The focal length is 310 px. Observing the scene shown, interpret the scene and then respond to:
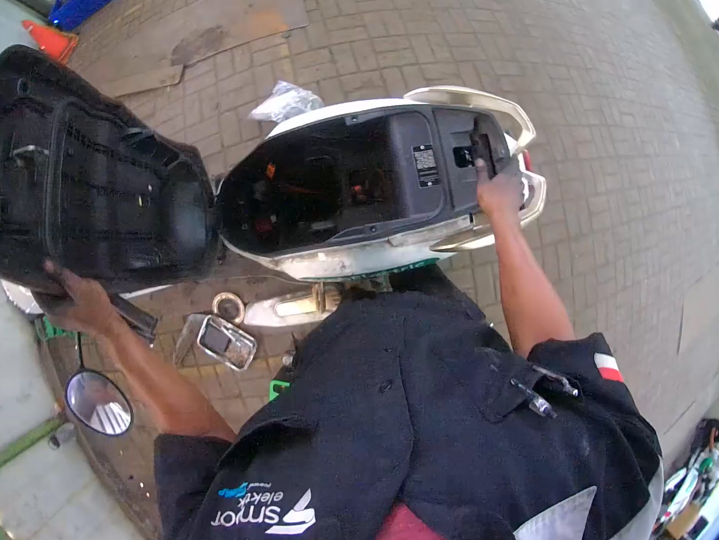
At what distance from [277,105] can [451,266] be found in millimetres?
1124

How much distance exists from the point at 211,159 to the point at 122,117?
1090 millimetres

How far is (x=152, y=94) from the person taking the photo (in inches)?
51.65

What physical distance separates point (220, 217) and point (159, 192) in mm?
296

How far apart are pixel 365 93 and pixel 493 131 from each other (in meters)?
1.003

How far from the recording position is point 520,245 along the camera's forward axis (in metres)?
0.436

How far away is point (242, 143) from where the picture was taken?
1358mm

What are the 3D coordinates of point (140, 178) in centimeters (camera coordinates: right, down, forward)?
(-39.4, -16.5, 42.7)

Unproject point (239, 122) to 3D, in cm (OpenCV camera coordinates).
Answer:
(-60.2, -75.2, 133.8)

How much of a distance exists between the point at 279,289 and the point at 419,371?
117.6 centimetres

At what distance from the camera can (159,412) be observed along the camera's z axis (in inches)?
12.55

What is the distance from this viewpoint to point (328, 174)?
757mm

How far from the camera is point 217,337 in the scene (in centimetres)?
141.0

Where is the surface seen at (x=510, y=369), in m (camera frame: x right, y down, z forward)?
(0.133, 0.087, 0.233)

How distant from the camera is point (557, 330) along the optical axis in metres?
0.330

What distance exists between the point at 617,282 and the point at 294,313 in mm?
1980

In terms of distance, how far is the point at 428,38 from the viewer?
1.276 m

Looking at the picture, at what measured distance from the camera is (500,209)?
1.556 feet
